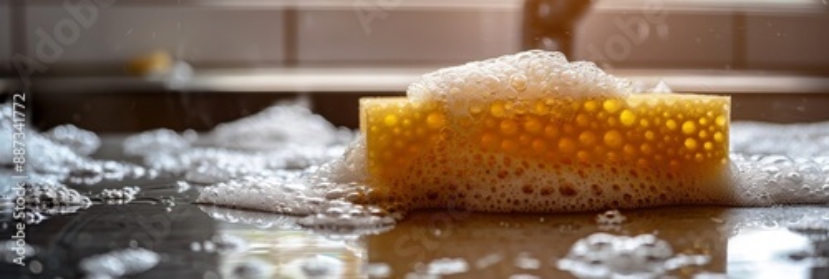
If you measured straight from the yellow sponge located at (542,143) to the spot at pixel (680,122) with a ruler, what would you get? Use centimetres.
4.3 cm.

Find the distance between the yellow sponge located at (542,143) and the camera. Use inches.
20.2 in.

